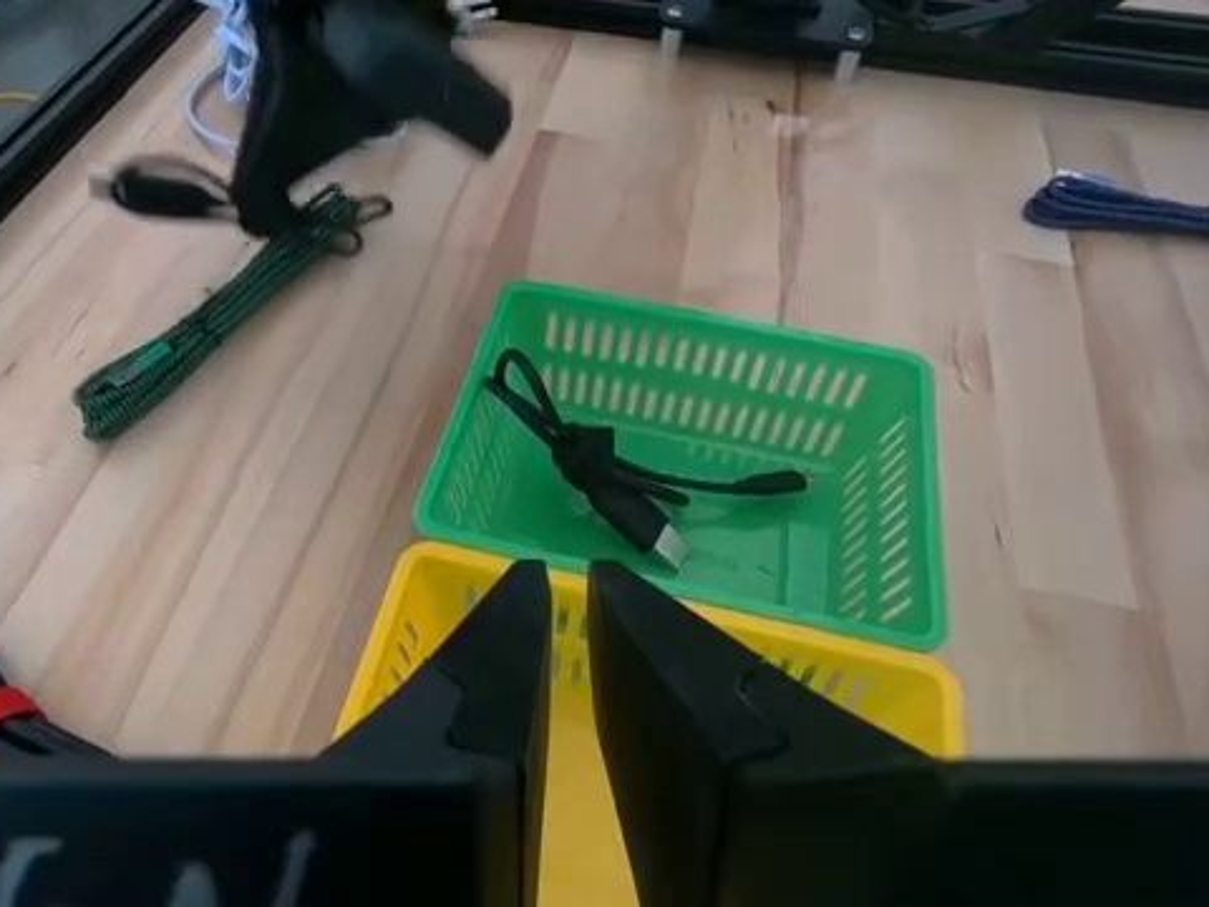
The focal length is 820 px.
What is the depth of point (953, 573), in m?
0.29
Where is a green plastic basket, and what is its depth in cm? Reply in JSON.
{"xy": [734, 399], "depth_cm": 30.7}
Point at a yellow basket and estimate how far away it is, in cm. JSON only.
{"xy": [890, 684], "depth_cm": 21.8}
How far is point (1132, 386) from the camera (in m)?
0.35
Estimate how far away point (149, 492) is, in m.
0.31
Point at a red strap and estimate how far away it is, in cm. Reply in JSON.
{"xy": [1, 704], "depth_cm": 24.2}
